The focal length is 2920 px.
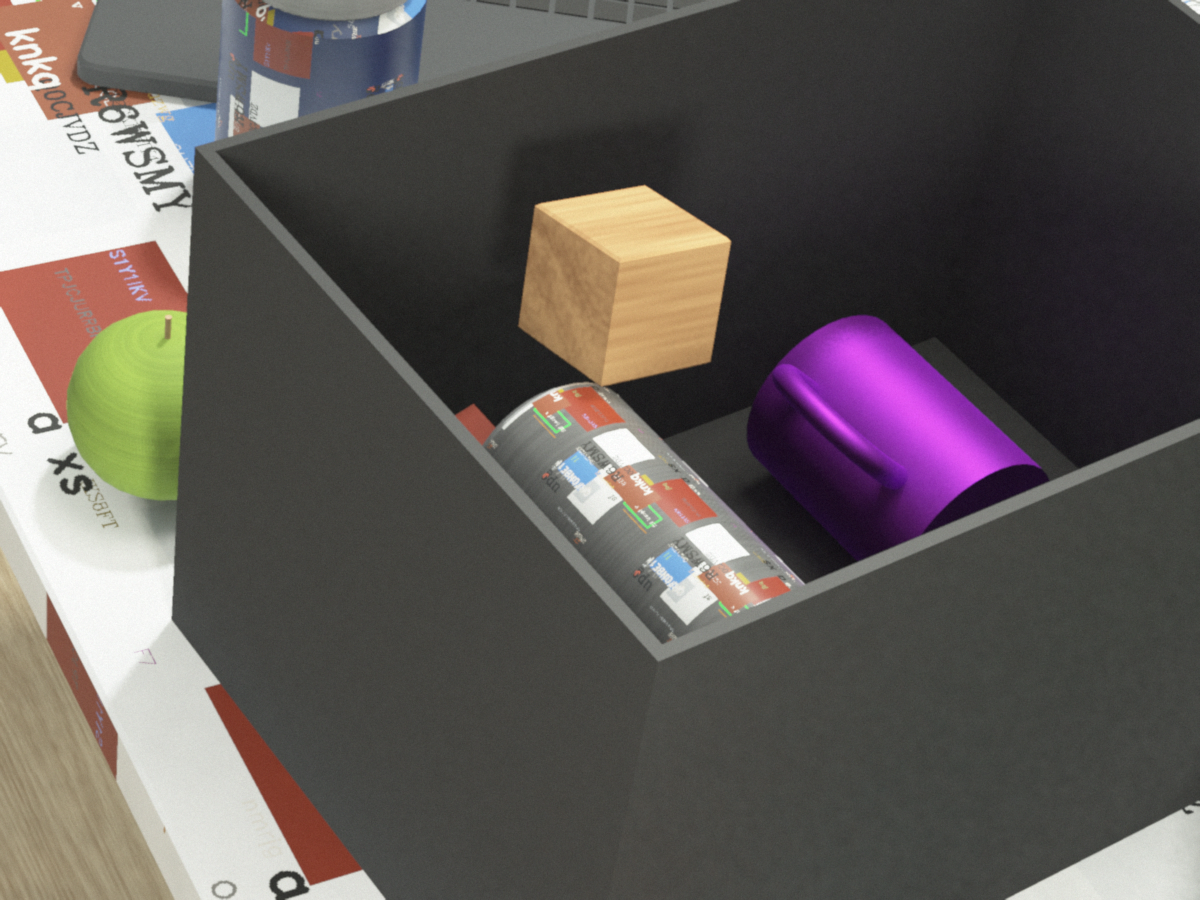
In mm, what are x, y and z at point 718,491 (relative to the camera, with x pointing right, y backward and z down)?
(48, -1185, 17)

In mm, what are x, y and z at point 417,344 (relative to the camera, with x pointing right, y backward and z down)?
(-67, -1072, -39)

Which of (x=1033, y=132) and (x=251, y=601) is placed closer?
(x=251, y=601)

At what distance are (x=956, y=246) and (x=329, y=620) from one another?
1.271ft

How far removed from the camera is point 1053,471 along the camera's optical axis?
1.22 metres

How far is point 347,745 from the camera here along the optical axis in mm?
997

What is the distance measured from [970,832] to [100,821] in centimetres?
122.6

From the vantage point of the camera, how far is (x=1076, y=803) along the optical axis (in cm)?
103.2

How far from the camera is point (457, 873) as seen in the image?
3.134ft

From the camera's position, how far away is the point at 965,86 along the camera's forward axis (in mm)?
1174

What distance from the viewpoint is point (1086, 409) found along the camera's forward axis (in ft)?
3.97

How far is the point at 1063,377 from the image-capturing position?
1.22 metres

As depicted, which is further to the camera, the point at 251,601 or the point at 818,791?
the point at 251,601

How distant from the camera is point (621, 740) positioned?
836mm

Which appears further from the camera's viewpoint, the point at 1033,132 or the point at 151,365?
the point at 1033,132

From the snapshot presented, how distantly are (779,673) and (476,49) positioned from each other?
599 mm

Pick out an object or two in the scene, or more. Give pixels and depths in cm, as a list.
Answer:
- block (623, 284): 95.8 cm

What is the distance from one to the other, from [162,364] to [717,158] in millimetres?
224
